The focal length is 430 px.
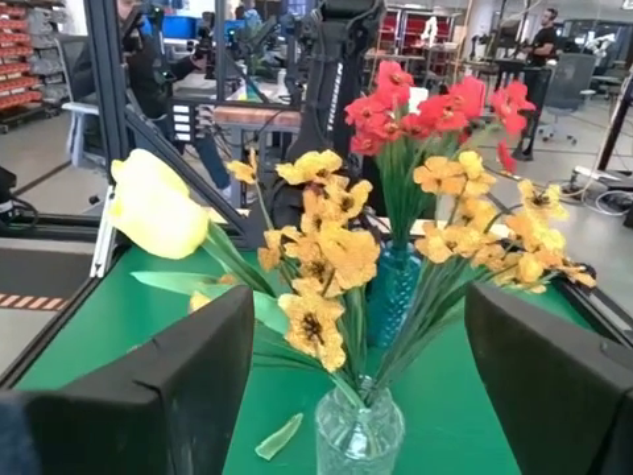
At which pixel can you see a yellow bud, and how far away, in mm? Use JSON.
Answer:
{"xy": [160, 203], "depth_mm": 208}

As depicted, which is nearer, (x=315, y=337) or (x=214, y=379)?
(x=214, y=379)

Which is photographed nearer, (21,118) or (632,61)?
(632,61)

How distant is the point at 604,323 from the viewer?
614 millimetres

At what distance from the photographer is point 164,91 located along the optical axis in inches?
78.33

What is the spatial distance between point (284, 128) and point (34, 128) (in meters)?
4.007

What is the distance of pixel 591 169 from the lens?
4.265 meters

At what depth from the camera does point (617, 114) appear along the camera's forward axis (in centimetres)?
378.8

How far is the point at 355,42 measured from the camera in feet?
1.790

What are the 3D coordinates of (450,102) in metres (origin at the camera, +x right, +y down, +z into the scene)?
(0.115, -0.117, 0.368)

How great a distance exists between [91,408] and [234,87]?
2389 mm

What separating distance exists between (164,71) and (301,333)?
2.044 meters

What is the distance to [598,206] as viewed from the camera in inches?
149.32

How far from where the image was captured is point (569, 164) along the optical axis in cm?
467.8

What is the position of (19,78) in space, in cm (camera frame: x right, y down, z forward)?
(-322.2, -172.0, 456.3)

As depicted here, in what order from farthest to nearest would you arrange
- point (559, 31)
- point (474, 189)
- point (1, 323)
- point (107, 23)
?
point (559, 31) > point (1, 323) > point (107, 23) > point (474, 189)

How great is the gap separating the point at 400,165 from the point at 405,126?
0.035m

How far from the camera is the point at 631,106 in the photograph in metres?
3.719
